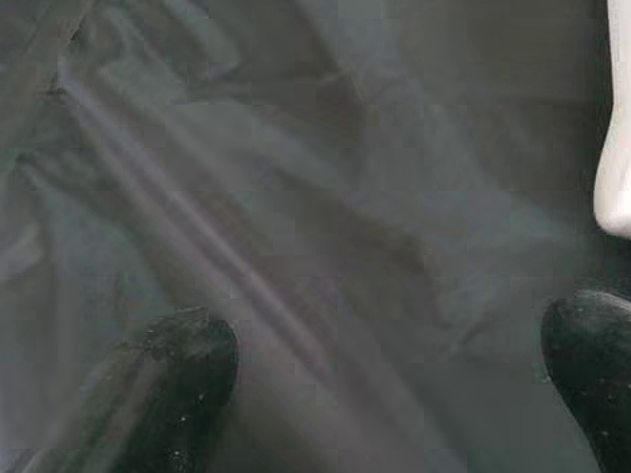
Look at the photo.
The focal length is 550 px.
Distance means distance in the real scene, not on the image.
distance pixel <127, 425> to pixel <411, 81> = 14.2 cm
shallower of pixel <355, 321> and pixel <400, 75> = pixel <355, 321>
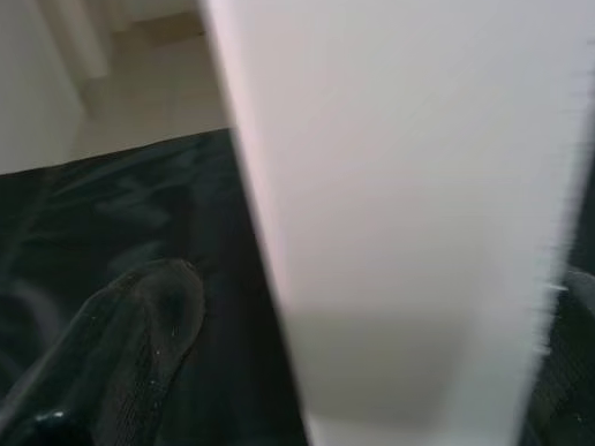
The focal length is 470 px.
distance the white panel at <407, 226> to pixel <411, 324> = 1.7 cm
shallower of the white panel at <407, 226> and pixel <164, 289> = the white panel at <407, 226>
